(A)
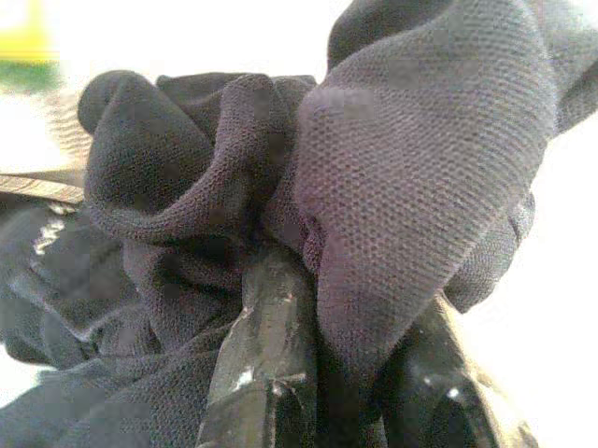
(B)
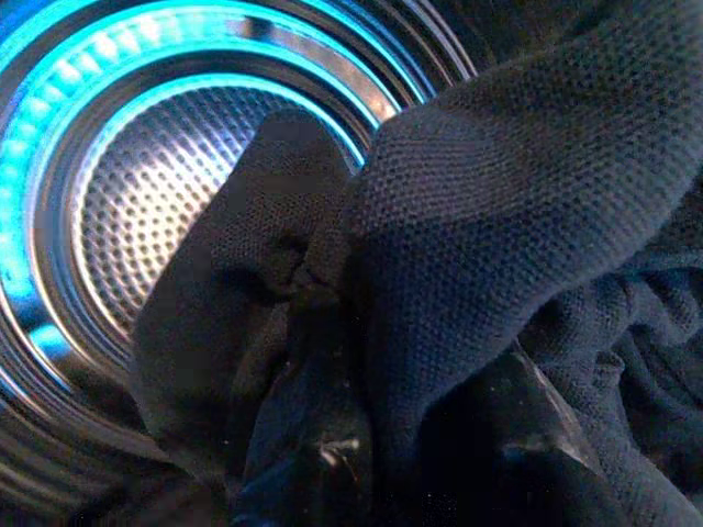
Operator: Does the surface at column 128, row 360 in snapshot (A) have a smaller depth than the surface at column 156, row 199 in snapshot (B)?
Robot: yes
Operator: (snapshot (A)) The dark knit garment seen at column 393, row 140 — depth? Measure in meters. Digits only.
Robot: 0.054
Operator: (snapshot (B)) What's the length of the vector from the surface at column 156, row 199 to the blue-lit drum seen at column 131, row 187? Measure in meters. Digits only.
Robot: 0.025
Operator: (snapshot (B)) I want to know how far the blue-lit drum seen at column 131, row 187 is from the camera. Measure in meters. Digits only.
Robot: 0.435
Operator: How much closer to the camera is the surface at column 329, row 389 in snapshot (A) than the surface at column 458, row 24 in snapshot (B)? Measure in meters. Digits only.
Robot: 0.387
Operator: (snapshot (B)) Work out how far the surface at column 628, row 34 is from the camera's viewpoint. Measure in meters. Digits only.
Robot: 0.051
